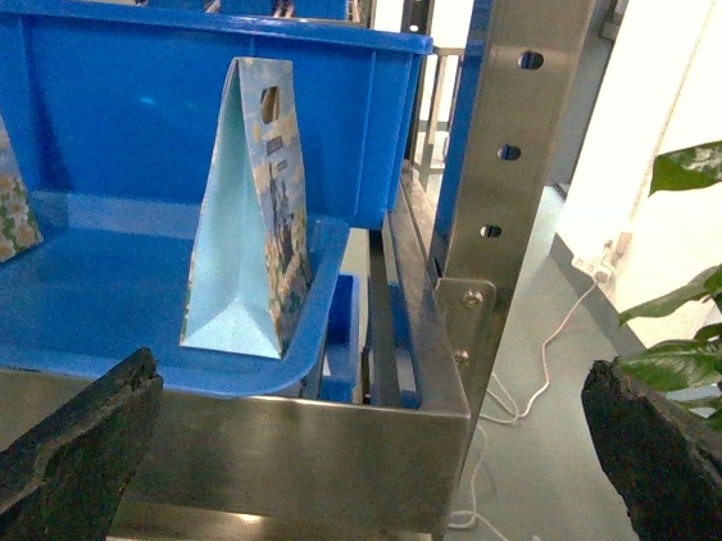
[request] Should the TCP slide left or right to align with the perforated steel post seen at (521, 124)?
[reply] Right
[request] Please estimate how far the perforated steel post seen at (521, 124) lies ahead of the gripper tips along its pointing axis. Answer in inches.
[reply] 8.0 in
